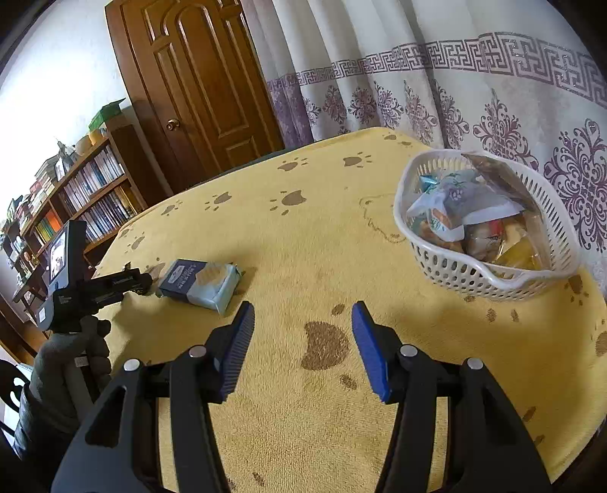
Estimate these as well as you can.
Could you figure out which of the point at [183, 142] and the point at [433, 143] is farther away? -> The point at [183, 142]
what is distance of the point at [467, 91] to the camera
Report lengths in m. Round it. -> 0.21 meters
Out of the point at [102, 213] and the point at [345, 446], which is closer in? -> The point at [345, 446]
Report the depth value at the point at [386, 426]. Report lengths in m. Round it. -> 0.11 meters
